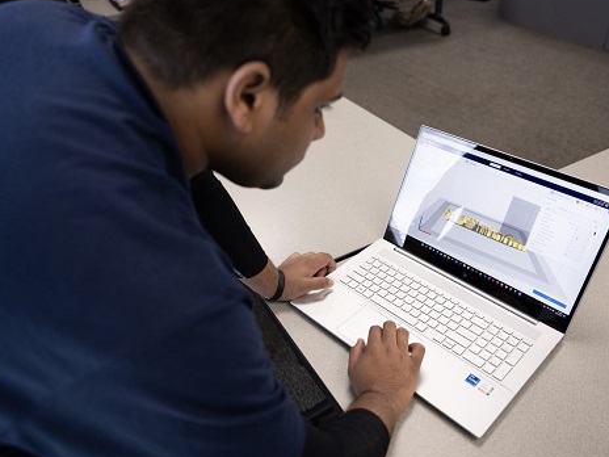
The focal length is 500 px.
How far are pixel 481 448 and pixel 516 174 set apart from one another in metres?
0.42

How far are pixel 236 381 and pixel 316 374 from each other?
0.32 meters

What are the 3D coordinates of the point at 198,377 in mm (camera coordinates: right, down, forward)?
(-95, 135, 459)

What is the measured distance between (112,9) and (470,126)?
199 centimetres

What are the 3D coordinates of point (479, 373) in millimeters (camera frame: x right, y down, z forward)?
(260, 215, 737)

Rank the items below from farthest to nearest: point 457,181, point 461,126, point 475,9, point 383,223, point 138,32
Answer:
point 475,9, point 461,126, point 383,223, point 457,181, point 138,32

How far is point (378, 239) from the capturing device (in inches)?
39.5

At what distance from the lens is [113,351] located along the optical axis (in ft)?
1.45

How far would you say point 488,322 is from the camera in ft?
2.65

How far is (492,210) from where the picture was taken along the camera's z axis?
830 millimetres

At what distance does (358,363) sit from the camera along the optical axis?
751mm

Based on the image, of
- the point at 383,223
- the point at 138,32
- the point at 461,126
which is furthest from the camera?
the point at 461,126

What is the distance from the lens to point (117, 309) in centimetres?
44

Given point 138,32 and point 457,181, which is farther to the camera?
point 457,181

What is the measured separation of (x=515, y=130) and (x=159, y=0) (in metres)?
2.62

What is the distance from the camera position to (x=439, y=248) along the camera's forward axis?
901mm

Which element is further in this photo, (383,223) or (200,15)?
(383,223)

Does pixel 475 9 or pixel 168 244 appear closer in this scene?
pixel 168 244

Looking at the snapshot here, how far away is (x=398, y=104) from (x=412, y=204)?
7.63 feet

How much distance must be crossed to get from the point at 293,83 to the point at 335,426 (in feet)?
1.43

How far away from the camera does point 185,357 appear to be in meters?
0.45

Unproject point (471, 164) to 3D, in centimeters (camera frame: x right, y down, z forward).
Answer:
(29, -11, 85)

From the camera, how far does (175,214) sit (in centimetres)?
49
